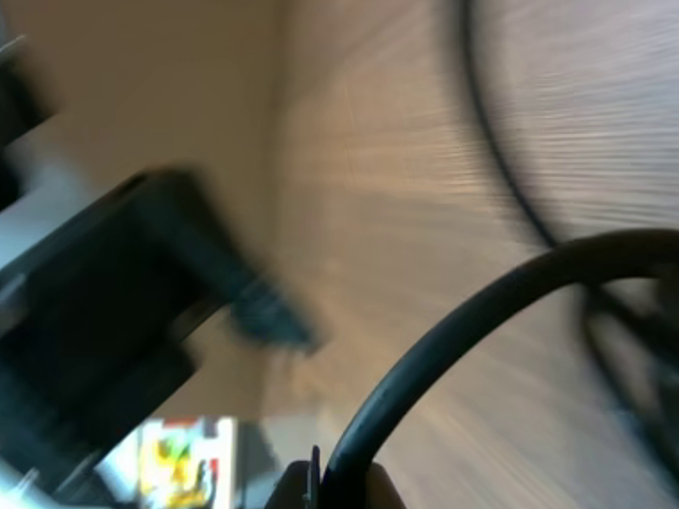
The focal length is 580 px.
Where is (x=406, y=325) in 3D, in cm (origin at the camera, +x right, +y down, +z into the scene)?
(5.0, 5.3, 42.9)

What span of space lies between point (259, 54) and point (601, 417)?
0.773m

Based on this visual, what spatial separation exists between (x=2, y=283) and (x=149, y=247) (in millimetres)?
42

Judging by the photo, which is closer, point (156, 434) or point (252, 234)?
point (252, 234)

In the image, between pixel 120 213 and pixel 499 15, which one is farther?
pixel 499 15

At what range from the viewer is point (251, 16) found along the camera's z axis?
871 mm

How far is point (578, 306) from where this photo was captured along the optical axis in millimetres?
257

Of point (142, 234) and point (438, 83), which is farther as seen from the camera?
point (438, 83)

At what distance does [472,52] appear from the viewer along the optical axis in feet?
1.139

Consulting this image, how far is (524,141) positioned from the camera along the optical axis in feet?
0.978

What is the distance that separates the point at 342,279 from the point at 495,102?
28.4 cm

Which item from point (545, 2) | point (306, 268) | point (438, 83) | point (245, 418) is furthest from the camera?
point (245, 418)

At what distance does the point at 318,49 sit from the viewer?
0.657 metres

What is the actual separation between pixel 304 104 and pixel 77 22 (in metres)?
0.360

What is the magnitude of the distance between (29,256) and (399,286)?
30.9cm

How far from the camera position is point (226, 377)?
0.966 meters

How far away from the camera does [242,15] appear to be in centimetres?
86.6

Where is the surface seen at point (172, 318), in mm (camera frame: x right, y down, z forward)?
(-55, 21, 190)

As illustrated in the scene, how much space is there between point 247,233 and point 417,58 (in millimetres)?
549

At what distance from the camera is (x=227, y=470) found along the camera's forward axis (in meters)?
2.210

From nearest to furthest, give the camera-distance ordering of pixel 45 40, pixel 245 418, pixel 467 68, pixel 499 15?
pixel 499 15, pixel 467 68, pixel 45 40, pixel 245 418

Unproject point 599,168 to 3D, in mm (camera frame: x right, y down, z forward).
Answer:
(110, -36, 247)

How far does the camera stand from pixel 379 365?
47.7cm
